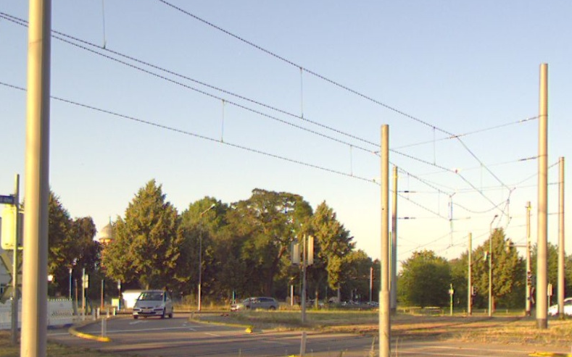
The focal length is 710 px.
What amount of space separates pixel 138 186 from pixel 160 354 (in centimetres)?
5756

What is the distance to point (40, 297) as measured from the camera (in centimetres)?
848

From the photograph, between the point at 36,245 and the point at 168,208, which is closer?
the point at 36,245

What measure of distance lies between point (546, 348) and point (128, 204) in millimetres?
56440

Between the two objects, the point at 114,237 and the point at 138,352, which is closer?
the point at 138,352

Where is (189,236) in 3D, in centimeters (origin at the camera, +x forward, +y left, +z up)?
(6929, 946, -533)

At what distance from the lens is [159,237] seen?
6709 centimetres

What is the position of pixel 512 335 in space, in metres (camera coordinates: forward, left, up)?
(19.77, -5.88, -4.04)

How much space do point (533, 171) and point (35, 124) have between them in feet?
67.3

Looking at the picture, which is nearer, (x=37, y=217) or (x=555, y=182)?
(x=37, y=217)

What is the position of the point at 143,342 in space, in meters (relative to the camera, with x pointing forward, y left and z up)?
(15.96, 3.29, -3.61)

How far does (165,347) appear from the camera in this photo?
1494cm

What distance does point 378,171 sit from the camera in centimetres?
1066

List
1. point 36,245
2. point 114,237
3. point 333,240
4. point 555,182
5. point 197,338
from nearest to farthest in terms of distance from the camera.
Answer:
point 36,245
point 197,338
point 555,182
point 114,237
point 333,240

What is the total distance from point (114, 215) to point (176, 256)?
708 centimetres

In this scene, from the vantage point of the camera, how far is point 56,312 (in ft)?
86.7

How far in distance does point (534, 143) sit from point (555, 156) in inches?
707

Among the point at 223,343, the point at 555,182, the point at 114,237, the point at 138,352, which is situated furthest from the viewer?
the point at 114,237

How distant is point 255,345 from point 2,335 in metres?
6.27

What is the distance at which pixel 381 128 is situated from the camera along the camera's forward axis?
10794mm

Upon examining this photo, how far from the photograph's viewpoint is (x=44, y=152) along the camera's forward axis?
8915 millimetres

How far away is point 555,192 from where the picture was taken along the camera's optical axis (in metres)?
42.5

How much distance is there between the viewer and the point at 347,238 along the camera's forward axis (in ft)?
260
